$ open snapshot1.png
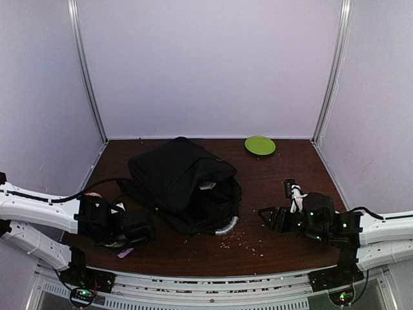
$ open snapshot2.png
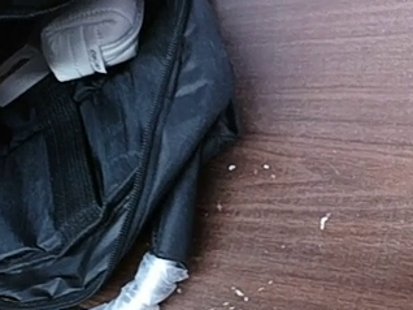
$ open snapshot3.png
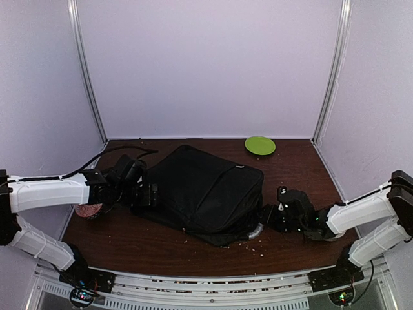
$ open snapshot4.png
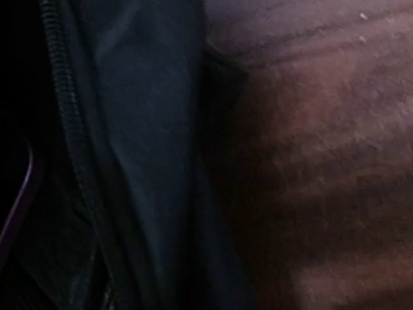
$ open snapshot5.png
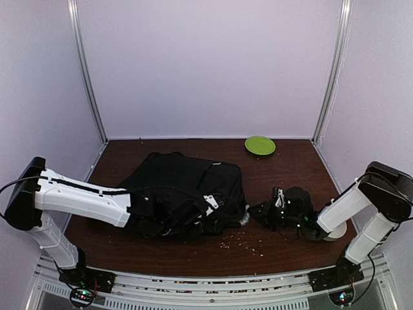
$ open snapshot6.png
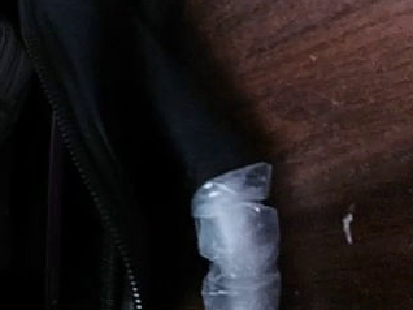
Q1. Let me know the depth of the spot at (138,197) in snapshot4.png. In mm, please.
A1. 87

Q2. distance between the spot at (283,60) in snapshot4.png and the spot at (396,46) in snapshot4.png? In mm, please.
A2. 33

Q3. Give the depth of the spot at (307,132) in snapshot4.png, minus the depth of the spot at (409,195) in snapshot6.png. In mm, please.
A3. 34

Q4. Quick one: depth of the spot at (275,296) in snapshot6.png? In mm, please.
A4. 104

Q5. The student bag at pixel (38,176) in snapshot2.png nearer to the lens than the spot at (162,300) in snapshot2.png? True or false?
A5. False.

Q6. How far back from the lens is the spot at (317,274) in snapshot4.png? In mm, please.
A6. 109

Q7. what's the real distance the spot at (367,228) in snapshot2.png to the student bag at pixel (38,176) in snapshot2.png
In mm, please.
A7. 233

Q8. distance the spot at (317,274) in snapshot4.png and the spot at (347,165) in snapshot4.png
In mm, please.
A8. 29

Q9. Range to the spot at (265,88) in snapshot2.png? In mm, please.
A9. 279

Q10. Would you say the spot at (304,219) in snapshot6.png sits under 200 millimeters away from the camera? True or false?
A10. True.

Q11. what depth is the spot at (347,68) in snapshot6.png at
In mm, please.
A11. 96

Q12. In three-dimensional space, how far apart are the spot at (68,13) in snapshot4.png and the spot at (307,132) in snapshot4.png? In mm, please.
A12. 69

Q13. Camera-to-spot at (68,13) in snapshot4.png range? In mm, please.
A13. 94

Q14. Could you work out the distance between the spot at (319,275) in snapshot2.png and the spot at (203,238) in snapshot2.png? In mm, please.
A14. 70

